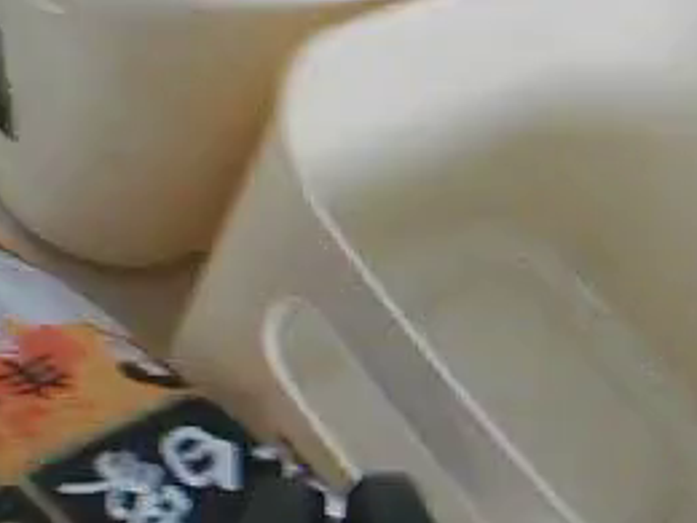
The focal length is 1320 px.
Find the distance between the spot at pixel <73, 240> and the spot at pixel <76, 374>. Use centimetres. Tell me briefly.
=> Estimated: 15.6 cm.
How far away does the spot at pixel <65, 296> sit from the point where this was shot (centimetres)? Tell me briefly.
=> Depth: 32.3 cm.
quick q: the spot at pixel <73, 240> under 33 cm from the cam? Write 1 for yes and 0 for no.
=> 0
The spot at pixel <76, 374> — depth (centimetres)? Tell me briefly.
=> It's 28.9 cm away.
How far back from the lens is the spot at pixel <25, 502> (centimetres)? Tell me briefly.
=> It's about 25.0 cm away.
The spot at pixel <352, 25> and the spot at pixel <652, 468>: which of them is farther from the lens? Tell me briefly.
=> The spot at pixel <652, 468> is more distant.
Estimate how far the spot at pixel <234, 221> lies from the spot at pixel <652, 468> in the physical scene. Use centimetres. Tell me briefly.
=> Close to 24.0 cm.
